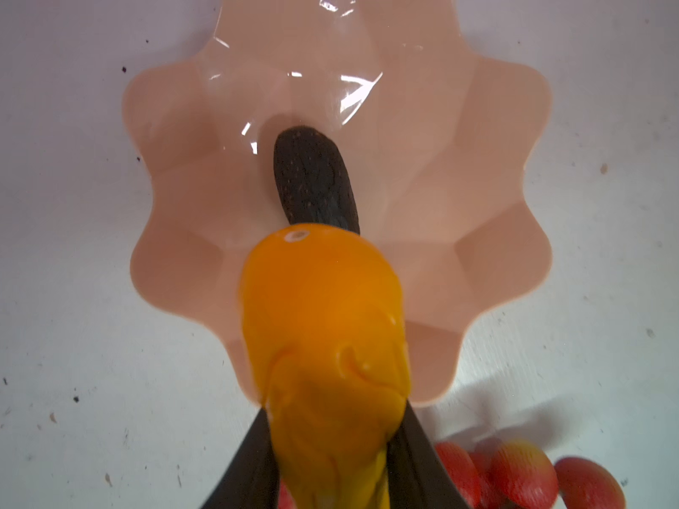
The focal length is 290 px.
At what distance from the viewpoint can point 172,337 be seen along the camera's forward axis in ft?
0.730

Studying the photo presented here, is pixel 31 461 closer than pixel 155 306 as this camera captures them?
No

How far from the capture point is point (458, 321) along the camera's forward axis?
189 mm

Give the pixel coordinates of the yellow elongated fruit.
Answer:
[322, 317]

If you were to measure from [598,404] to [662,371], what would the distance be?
0.061 m

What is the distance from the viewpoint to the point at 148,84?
151mm

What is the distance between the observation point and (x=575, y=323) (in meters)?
0.250

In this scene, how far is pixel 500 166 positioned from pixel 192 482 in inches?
12.71

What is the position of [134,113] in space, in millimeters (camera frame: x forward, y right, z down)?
(151, -114, -73)

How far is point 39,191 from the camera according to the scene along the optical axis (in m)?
0.209

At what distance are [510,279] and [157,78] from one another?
0.234 m

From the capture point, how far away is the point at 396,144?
0.711 feet

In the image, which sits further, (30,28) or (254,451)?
(30,28)

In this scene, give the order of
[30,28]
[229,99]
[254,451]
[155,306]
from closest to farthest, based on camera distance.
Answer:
[254,451], [155,306], [229,99], [30,28]

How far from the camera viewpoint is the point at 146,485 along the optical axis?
22.7cm

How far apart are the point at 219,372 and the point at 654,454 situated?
0.377 m

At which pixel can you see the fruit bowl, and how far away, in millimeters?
[444, 183], 211 millimeters

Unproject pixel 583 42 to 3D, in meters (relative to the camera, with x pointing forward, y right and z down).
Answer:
(0.238, 0.198, -0.162)

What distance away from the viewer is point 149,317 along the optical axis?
0.220 m
